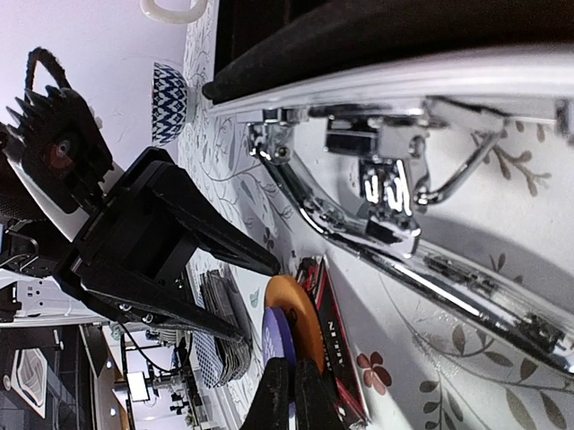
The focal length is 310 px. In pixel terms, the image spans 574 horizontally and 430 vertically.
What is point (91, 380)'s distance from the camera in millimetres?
3567

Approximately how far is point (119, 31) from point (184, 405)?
3.970 metres

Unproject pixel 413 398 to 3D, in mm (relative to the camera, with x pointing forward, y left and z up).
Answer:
(73, -37, -54)

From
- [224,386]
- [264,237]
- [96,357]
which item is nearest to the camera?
[264,237]

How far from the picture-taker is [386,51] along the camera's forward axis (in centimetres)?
3.3

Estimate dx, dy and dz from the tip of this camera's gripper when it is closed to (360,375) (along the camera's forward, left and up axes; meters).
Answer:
(0.003, -0.024, -0.005)

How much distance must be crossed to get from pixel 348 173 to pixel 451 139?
0.041 m

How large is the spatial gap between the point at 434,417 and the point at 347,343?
0.141ft

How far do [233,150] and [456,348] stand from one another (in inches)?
7.49

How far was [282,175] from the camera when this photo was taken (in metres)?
0.091

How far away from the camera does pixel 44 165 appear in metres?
0.086

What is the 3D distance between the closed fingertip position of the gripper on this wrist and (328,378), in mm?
20

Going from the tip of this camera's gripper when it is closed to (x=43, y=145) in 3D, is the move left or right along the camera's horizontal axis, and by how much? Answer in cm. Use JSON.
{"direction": "left", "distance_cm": 8.7}

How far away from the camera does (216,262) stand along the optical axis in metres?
0.297

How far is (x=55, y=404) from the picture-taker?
2761mm

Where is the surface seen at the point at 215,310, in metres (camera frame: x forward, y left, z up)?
(0.228, 0.057, -0.077)

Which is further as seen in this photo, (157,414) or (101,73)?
(157,414)

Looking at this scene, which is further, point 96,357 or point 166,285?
point 96,357

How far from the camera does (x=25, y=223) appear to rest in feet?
0.595

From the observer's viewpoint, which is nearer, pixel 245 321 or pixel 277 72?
pixel 277 72

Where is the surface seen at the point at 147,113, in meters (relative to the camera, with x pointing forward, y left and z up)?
(0.571, 0.295, 0.209)

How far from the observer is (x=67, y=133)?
9.1 cm

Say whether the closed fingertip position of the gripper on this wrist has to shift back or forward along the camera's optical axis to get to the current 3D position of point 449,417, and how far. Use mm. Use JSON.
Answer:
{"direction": "back", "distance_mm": 33}

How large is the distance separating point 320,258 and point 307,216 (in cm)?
2.5

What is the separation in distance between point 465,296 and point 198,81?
14.49 inches

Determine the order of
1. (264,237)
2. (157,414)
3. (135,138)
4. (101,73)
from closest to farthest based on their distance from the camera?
(264,237)
(101,73)
(135,138)
(157,414)

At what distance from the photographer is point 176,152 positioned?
1.993ft
